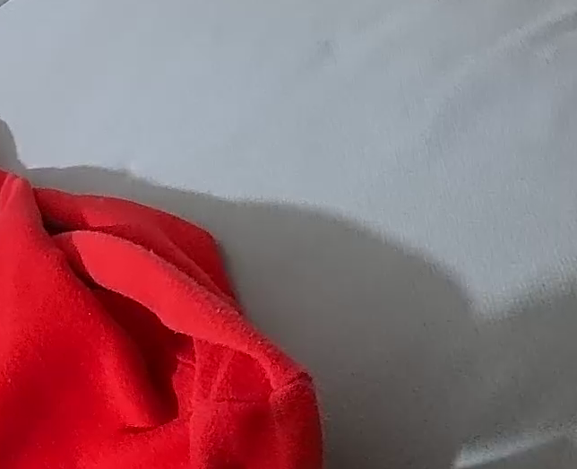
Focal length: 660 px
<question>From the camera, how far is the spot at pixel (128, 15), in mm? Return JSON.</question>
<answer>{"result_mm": 403}</answer>
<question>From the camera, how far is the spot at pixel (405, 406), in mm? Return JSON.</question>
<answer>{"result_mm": 188}</answer>
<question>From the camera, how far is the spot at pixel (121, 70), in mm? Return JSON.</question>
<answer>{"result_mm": 371}</answer>
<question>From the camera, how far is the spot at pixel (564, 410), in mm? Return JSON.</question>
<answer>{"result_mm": 164}</answer>
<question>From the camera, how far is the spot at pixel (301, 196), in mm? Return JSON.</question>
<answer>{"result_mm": 253}</answer>
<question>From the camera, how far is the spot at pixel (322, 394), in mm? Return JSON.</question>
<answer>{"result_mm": 203}</answer>
